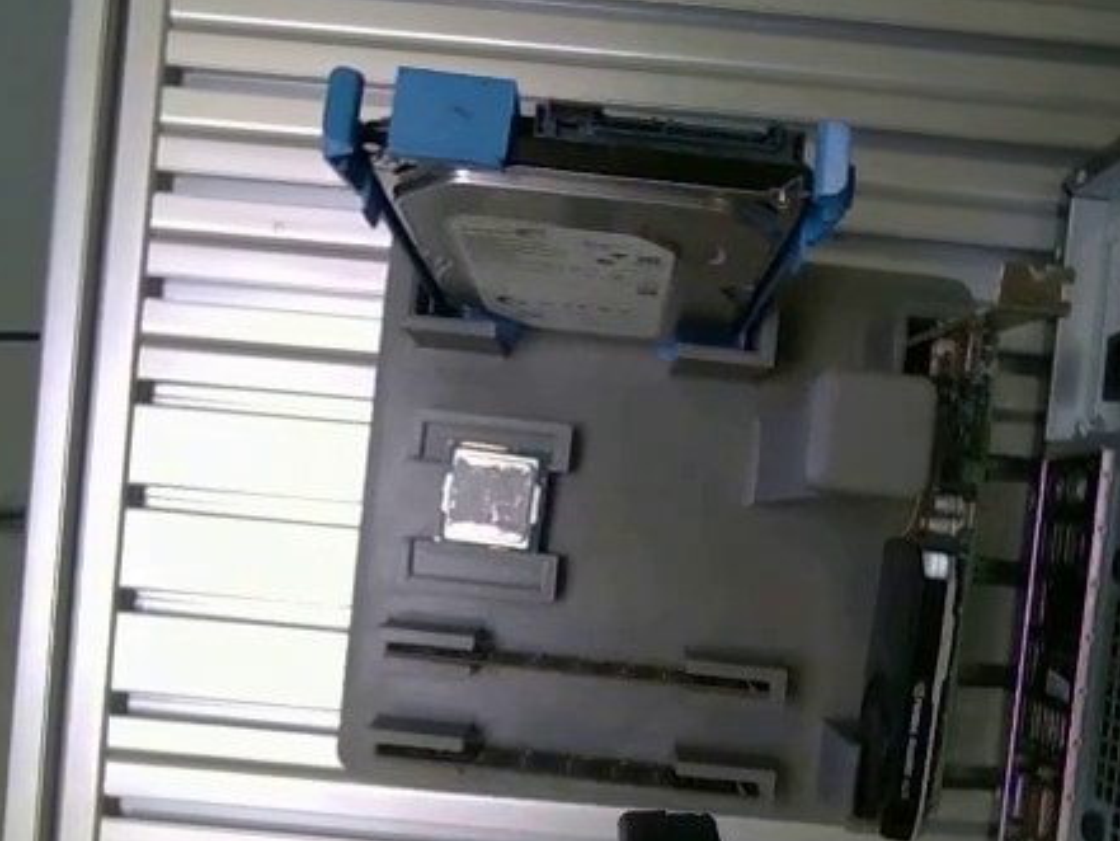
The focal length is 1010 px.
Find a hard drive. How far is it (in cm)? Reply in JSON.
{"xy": [587, 219], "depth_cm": 24.2}
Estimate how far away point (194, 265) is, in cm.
37.4
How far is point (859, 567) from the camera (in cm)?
36.9
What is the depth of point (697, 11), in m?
0.373
